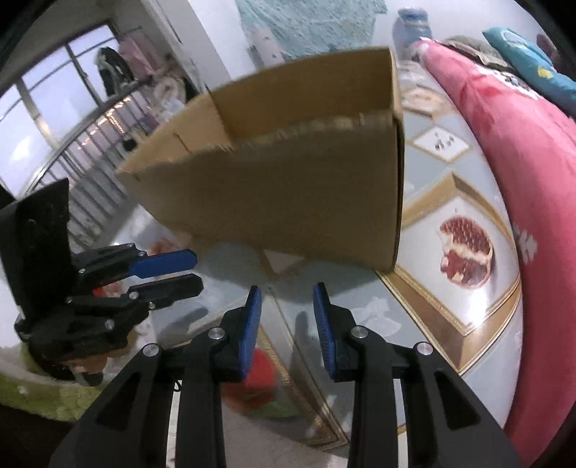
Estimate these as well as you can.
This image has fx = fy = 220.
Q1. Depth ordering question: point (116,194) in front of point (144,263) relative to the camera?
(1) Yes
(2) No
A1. 2

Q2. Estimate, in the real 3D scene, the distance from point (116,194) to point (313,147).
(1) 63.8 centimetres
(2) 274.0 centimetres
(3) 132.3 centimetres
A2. 2

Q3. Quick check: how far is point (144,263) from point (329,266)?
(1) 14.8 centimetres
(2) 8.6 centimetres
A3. 1

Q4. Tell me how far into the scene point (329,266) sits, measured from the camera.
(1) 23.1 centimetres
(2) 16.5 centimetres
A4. 2

